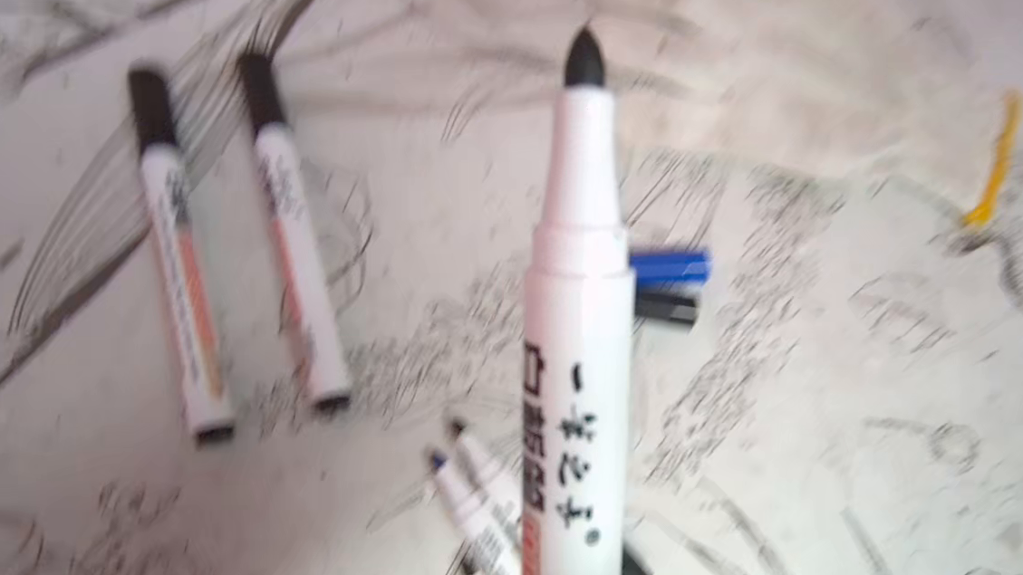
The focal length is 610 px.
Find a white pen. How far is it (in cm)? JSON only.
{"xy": [576, 276], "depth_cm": 7.2}
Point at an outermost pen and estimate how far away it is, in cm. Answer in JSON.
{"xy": [208, 408], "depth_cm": 20.8}
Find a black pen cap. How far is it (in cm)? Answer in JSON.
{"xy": [154, 118], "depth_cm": 22.3}
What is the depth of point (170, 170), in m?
0.222
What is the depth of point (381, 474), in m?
0.224
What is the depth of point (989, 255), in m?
0.286
